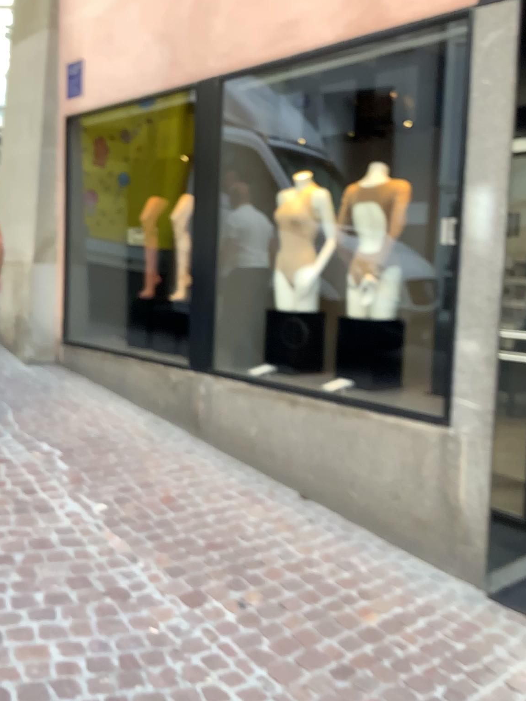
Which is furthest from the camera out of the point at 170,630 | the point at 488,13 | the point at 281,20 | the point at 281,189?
the point at 281,189

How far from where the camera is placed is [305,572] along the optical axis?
3212 mm

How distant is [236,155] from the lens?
15.4ft

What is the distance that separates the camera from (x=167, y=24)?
486cm

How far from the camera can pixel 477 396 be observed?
128 inches

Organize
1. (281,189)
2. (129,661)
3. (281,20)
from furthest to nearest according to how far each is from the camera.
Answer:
(281,189)
(281,20)
(129,661)

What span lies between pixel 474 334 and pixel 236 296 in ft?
6.44

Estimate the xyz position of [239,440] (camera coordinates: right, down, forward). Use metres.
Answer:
(-0.14, 0.54, 4.45)

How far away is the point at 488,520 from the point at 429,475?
721 millimetres

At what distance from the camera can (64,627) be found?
261cm

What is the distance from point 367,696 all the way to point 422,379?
2291 millimetres

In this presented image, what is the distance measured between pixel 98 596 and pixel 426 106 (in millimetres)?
3165

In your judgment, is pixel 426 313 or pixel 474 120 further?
pixel 426 313

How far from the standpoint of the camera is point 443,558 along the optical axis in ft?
11.0

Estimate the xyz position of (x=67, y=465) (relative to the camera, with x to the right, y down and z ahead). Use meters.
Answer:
(-1.06, 0.62, 4.09)

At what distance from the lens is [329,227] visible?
183 inches

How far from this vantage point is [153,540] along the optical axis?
3343 mm

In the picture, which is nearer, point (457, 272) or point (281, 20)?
point (457, 272)

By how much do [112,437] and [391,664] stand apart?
2.47m

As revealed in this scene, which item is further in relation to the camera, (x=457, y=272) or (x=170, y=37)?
(x=170, y=37)

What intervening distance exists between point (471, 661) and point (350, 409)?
55.5 inches

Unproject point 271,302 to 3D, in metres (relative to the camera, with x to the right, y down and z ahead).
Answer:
(0.05, -0.31, 4.81)

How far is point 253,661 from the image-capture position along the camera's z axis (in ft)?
8.44
